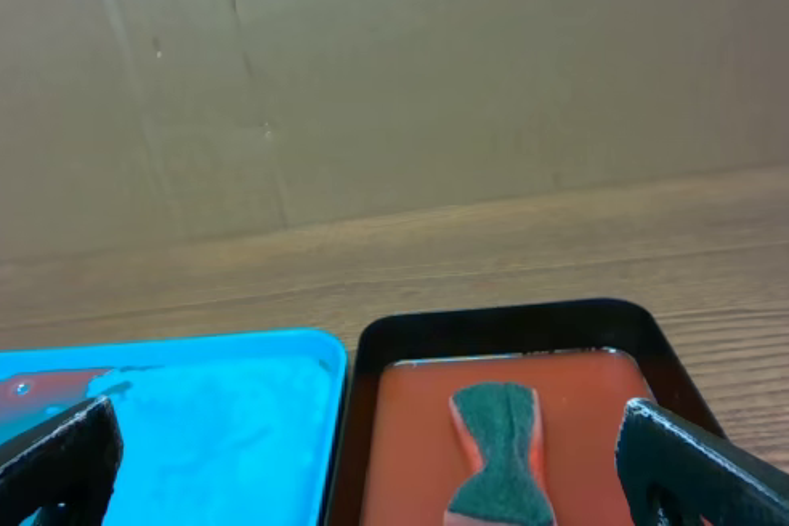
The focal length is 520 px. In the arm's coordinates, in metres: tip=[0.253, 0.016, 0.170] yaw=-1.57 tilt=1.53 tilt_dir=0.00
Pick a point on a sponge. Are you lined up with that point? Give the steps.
Sponge: at (496, 411)
Going straight down, the gripper lands: below the picture
Offset right in the picture ~ 0.047 m
Offset up in the picture ~ 0.147 m
Picture right, in the arm's axes = (cos(yaw), sin(yaw)) = (cos(-1.57), sin(-1.57)) = (0.001, -1.000)
Picture up, in the arm's axes = (-sin(yaw), cos(yaw)) = (1.000, 0.001)
Move = offset right * picture right + offset up * picture up = 0.047 * (0.001, -1.000) + 0.147 * (1.000, 0.001) = (0.147, -0.047) m
New position = tip + move = (0.253, 0.016) + (0.147, -0.047) = (0.400, -0.031) m
Distance to move = sqrt(0.147**2 + (-0.047)**2) = 0.154 m
Lined up (within 0.02 m)? 0.154 >= 0.02, so no
